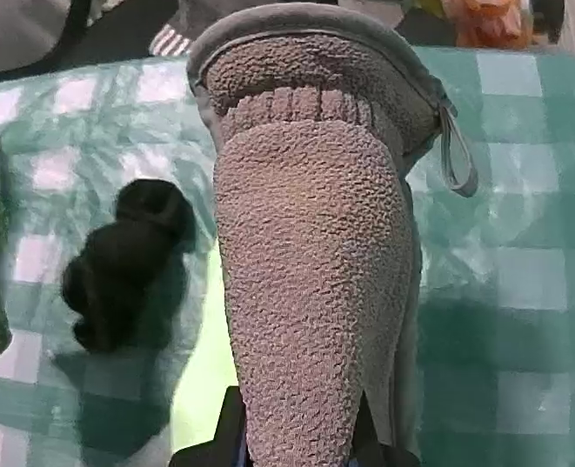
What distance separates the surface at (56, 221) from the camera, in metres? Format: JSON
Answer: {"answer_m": 0.311}
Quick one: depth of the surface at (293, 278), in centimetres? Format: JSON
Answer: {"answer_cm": 10.8}
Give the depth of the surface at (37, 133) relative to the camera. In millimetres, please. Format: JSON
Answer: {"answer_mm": 342}
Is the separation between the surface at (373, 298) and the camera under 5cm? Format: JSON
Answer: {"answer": false}
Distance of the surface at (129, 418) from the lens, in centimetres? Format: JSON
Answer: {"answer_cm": 25.8}
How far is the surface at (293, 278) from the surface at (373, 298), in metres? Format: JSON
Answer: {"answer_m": 0.018}
